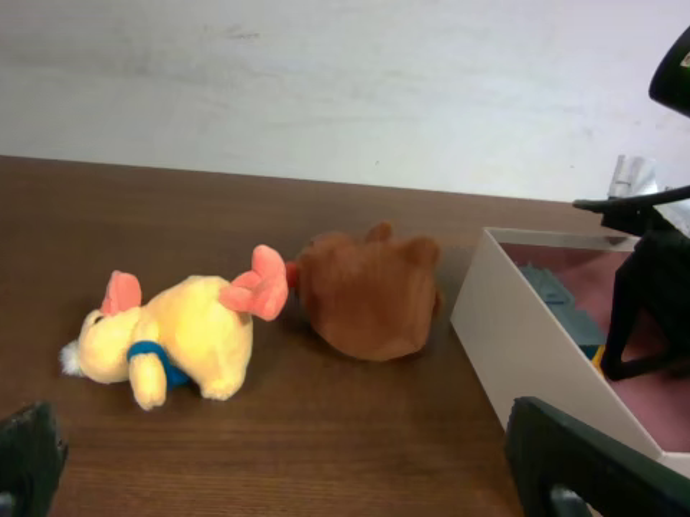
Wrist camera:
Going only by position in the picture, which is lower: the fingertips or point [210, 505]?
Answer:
point [210, 505]
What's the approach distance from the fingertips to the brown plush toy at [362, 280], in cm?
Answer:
21.8 centimeters
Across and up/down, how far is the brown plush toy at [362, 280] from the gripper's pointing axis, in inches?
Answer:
right: 2.0 inches, down: 3.4 inches
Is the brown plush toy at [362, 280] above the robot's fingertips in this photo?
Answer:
yes
